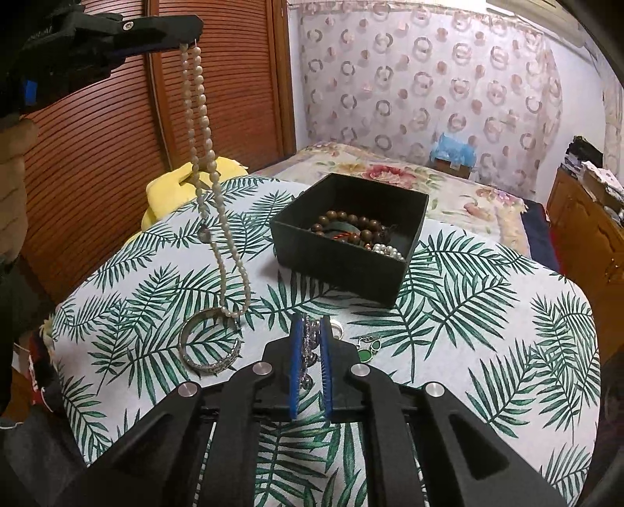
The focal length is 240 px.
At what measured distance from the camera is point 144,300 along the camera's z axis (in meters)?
0.228

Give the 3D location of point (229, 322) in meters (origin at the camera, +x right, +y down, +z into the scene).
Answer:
(-0.074, 0.054, 0.206)

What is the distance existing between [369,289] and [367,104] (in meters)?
2.081

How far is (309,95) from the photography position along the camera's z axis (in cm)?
187.4

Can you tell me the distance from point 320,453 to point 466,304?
186mm

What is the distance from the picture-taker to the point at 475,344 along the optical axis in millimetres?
166

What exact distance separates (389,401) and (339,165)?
127.7 cm

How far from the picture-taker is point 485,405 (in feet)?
0.410

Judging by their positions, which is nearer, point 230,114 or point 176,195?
point 176,195

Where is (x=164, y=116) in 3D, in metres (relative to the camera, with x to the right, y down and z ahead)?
(-0.545, -0.547, 0.651)

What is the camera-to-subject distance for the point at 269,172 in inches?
41.15

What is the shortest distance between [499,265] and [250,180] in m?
0.434

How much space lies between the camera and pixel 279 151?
4.331 feet

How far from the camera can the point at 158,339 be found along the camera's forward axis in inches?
7.55

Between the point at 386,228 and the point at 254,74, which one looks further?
the point at 254,74

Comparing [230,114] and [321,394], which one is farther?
[230,114]

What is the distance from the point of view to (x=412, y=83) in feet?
4.563
